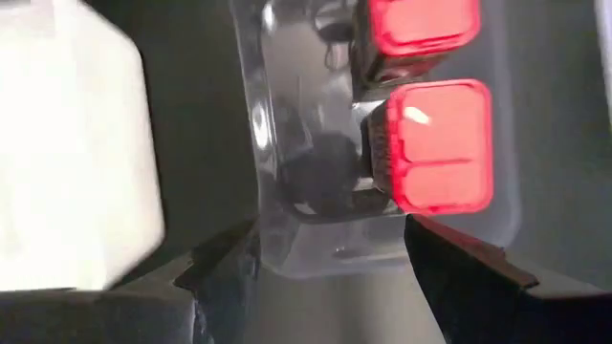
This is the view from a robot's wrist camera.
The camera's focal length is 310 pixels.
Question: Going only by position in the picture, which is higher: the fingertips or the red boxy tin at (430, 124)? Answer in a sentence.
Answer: In the picture, the red boxy tin at (430, 124) appears higher than the fingertips.

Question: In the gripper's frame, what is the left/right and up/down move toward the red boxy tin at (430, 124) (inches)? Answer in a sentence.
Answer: Aligning the claw with the red boxy tin at (430, 124) in gripper coordinates takes 1.9 inches right and 1.0 inches up.

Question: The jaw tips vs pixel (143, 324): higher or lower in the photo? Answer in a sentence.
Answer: In the photo, the jaw tips appear higher than pixel (143, 324).

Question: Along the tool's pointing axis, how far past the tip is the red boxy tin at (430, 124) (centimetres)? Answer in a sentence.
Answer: The along-axis distance from the fingertips to the red boxy tin at (430, 124) works out to 5.3 centimetres.

